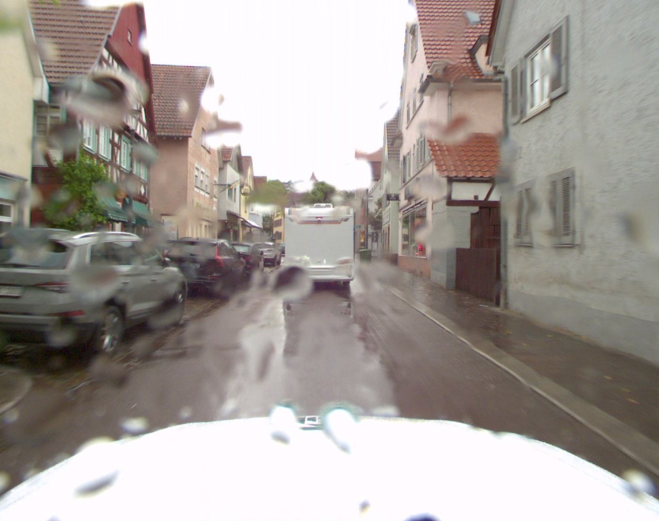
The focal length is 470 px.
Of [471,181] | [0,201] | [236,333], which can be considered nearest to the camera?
[236,333]

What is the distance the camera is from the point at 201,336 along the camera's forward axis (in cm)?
760

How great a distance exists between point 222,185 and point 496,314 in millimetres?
27091

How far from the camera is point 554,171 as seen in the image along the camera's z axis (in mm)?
8202

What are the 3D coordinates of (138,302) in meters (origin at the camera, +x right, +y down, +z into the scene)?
(-2.91, 0.61, 6.99)

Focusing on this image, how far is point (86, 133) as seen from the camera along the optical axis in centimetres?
1508

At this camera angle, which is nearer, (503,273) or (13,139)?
(503,273)

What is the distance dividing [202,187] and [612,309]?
91.1 ft

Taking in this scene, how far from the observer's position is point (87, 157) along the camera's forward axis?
1485cm

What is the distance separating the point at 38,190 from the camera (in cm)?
1374

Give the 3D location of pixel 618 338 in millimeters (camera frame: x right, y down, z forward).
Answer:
(3896, 1029, 6581)

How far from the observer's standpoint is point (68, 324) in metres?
5.37

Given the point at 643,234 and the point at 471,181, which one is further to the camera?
the point at 471,181

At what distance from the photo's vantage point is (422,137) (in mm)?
20141

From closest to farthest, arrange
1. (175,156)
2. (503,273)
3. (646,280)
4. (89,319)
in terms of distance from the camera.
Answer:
(89,319), (646,280), (503,273), (175,156)

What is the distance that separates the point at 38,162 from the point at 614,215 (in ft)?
48.5

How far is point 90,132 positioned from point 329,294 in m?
9.64

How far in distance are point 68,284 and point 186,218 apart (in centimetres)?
2212

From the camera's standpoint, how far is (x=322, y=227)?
579 inches

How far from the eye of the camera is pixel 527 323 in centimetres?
845

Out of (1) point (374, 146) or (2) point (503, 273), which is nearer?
(2) point (503, 273)

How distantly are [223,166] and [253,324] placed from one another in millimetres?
29634

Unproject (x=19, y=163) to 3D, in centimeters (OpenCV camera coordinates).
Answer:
(-853, -262, 1236)
